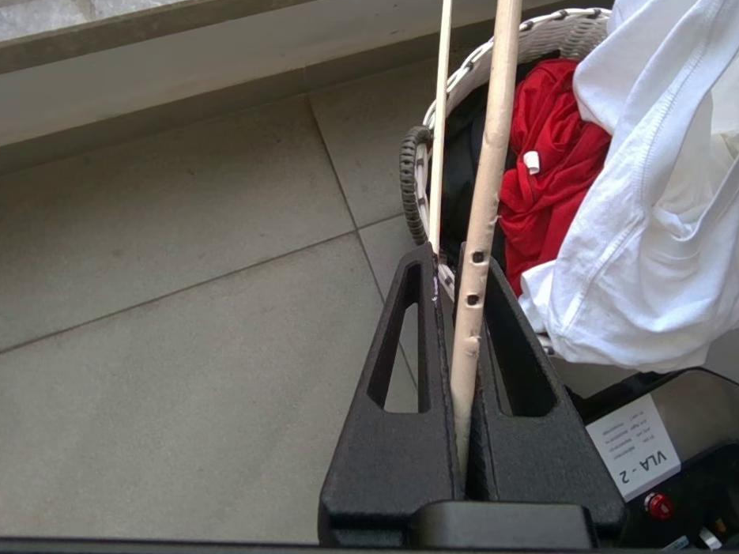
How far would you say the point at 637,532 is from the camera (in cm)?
54.7

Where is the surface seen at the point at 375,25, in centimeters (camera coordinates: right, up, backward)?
(0.8, 35.0, -72.0)

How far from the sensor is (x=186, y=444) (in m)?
0.743

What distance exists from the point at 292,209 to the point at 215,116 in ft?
0.596

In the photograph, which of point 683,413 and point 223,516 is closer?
point 683,413

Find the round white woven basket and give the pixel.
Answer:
(526, 39)

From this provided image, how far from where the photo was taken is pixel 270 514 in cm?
74.4

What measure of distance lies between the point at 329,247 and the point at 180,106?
0.946 ft

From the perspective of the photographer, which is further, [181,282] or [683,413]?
[181,282]

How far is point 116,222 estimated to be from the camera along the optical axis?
768 millimetres

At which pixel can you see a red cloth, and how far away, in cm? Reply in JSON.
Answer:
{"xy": [557, 164], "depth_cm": 48.7}

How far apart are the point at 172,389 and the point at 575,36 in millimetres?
683

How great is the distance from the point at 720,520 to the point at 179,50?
83.6 centimetres

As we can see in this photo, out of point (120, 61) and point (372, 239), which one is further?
point (372, 239)

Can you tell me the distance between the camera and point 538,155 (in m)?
0.498

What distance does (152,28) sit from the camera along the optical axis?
560 millimetres

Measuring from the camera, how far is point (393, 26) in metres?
0.734

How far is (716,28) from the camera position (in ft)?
1.080

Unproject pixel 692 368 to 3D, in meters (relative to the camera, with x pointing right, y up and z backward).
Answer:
(0.377, -0.107, -0.578)
